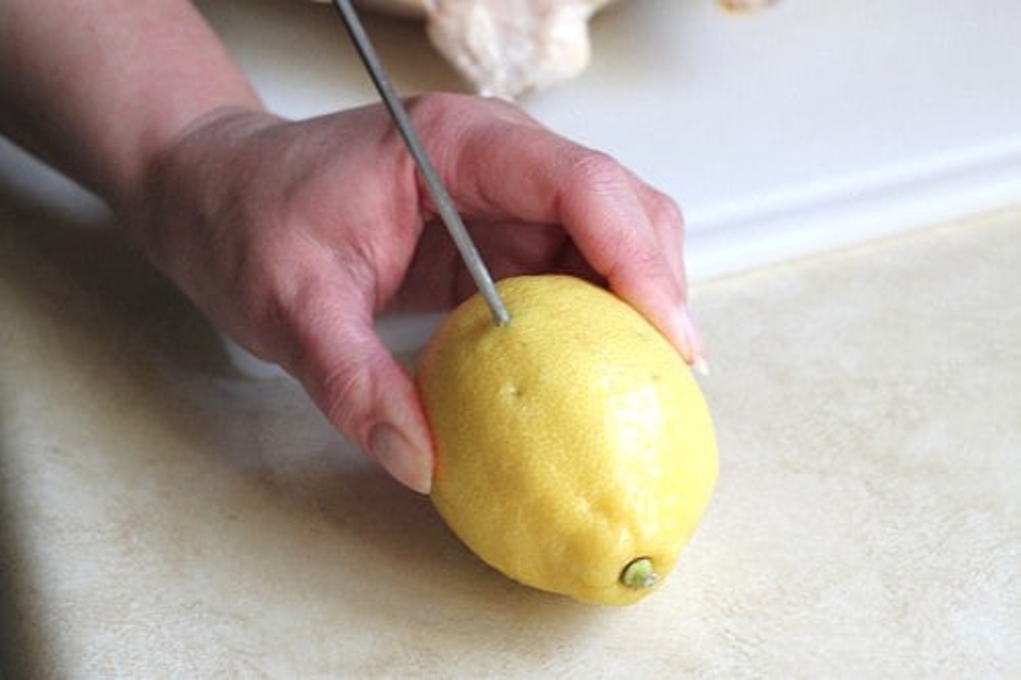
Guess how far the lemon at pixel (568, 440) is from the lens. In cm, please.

Approximately 48.8 centimetres.

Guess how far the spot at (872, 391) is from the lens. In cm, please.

Approximately 58.3 centimetres.

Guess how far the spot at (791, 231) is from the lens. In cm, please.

Approximately 63.3 centimetres.

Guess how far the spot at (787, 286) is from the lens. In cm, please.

Approximately 62.2 centimetres.

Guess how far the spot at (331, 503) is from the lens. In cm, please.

Approximately 55.3 centimetres.

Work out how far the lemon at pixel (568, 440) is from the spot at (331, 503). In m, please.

Straight line: 0.087 metres.

